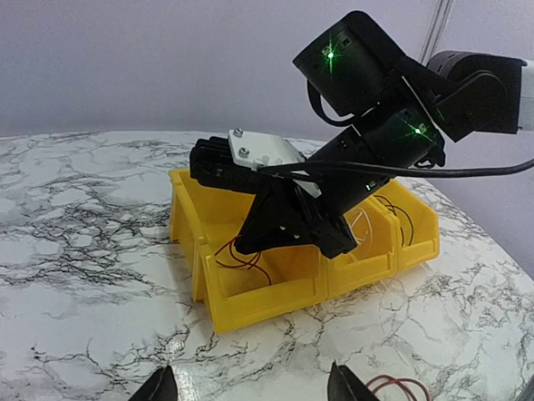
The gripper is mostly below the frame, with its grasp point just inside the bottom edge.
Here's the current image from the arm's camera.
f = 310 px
| fingertip approach offset of the yellow plastic three-compartment bin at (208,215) (metres) | 0.289 |
| fingertip-to-yellow plastic three-compartment bin lateral offset (metres; positive means right) | -0.053 |
